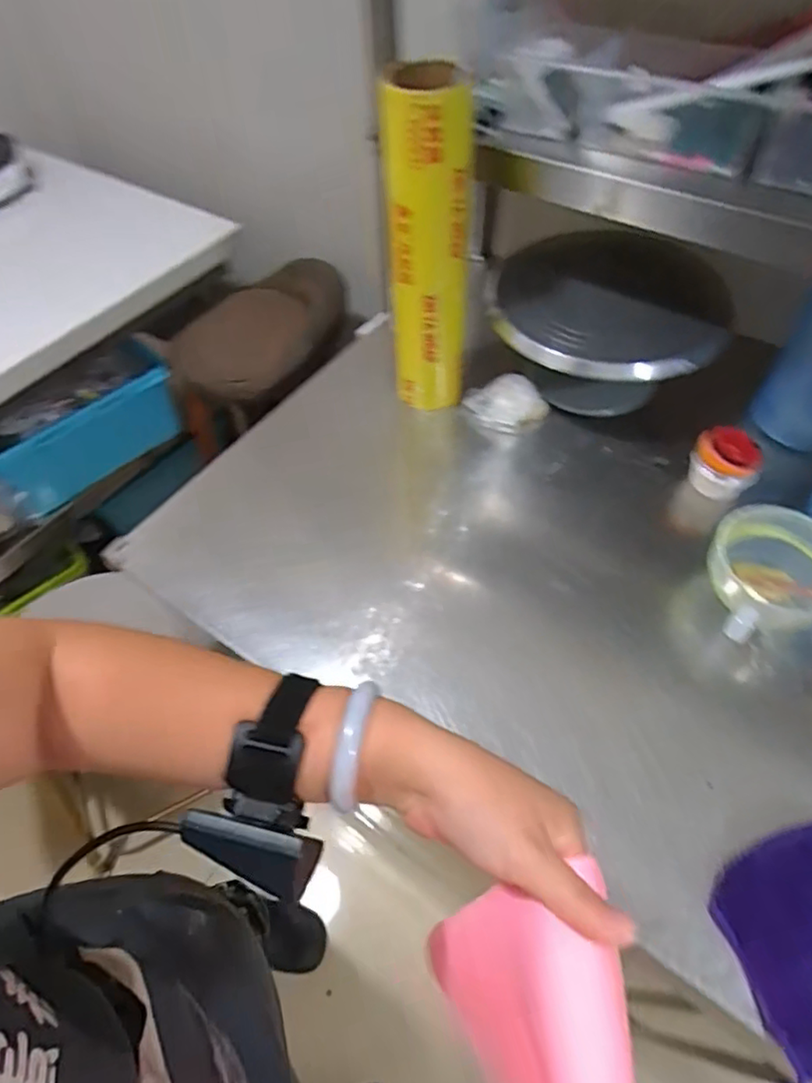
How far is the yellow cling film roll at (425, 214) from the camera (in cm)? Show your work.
Opposite edges: (425, 60), (425, 410)
Physical size ~ 40.8 cm
Size in pixels = 410 - 60 = 350 px
Focal length ~ 600 px
Distance = focal length * physical size / size in pixels = 600 * 40.8 / 350 = 69.9 cm
